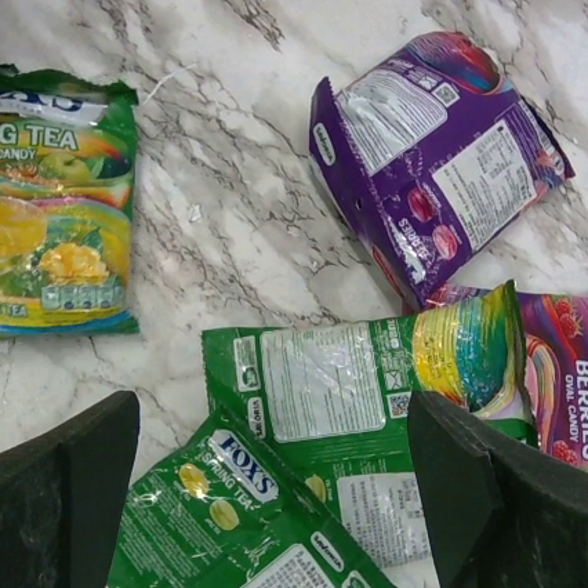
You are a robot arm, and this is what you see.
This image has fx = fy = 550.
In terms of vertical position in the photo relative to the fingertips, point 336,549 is further down.
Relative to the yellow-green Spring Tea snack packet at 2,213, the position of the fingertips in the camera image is lower.
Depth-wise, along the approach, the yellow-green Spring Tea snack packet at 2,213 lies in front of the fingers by 13.3 cm.
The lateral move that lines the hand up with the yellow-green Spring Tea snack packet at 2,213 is 13.5 cm left.
